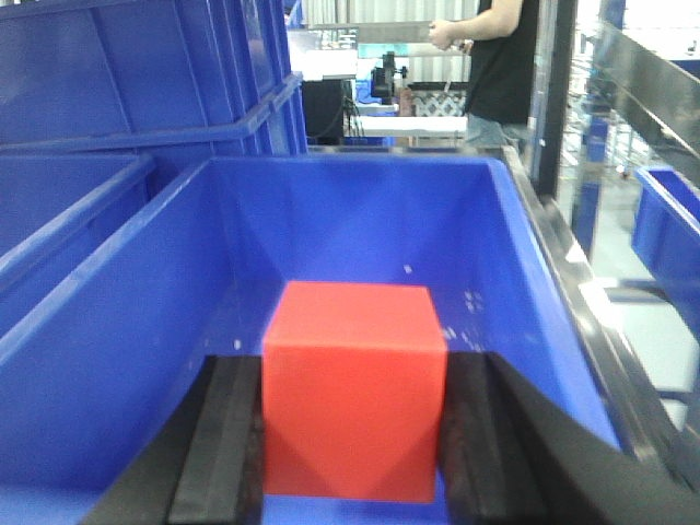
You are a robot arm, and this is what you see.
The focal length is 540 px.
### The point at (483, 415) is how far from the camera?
It's about 3.8in away.

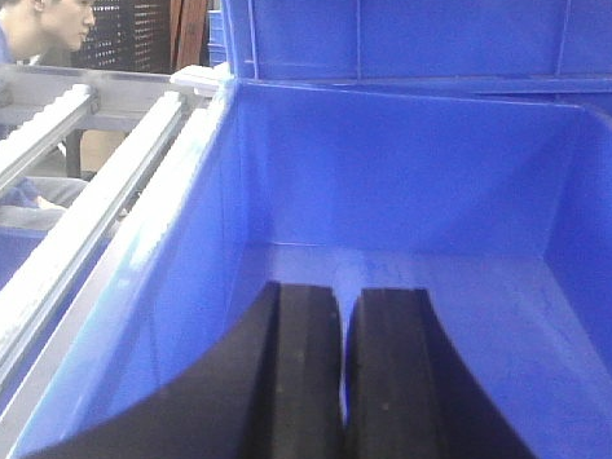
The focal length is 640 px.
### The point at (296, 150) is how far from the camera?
It's about 23.9in away.

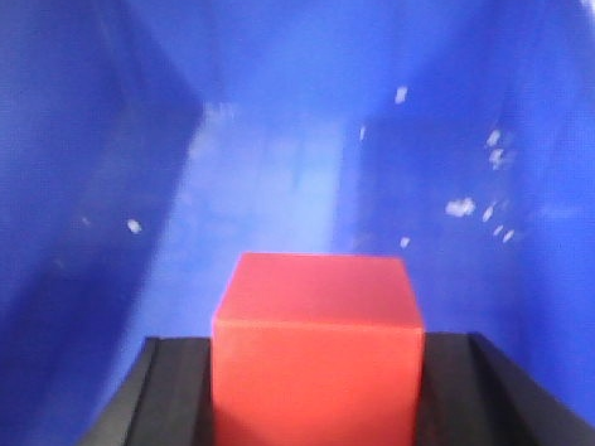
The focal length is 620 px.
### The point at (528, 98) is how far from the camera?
It's about 16.5in away.

